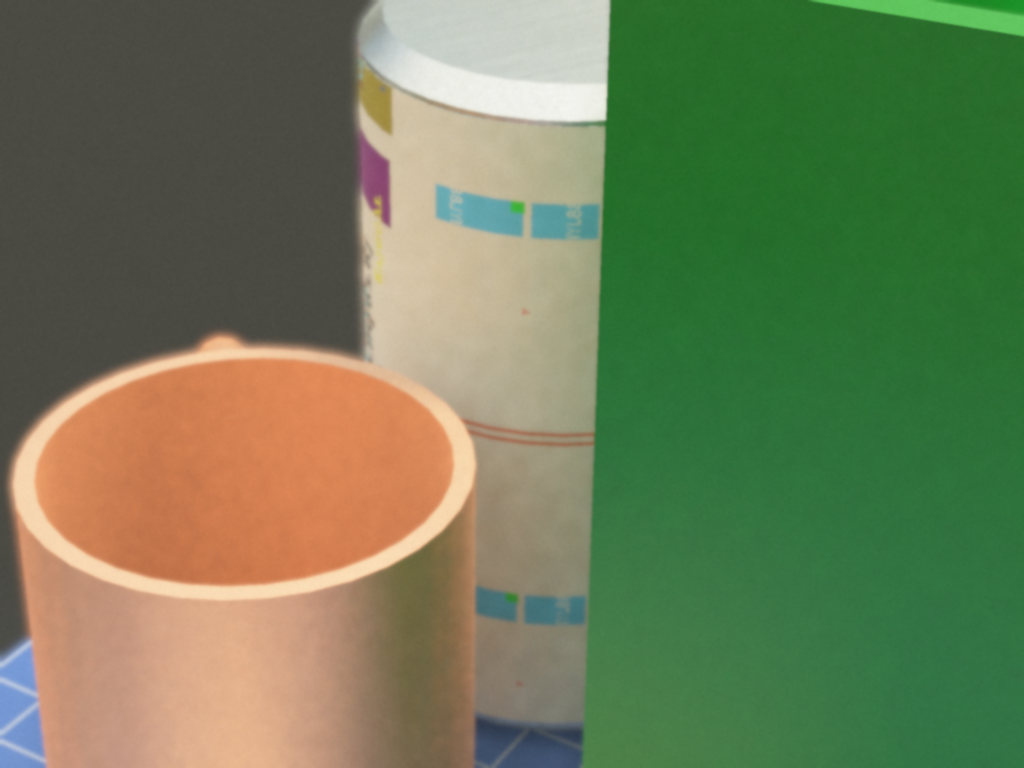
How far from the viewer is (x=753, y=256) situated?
257 mm

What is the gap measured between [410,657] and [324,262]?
7.127ft

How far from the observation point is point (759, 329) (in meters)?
0.261

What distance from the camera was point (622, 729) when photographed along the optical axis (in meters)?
0.299

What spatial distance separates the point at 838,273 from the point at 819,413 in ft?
0.060

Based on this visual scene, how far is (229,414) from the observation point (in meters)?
0.364

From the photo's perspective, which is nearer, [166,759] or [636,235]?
[636,235]

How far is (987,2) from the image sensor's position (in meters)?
0.425

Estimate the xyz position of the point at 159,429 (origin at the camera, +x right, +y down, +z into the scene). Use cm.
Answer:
(-5.5, 0.7, 36.1)

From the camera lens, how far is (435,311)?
14.25 inches

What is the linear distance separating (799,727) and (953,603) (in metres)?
0.029

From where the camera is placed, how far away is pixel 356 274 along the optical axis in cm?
245.9

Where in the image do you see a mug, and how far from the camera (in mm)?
(249, 513), 374 mm

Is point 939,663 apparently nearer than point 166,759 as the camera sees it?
Yes

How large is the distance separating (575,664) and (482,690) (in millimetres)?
18

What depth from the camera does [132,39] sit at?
300.2 centimetres

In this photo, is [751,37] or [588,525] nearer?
[751,37]

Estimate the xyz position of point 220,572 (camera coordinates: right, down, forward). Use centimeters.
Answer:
(-4.8, 3.1, 37.9)
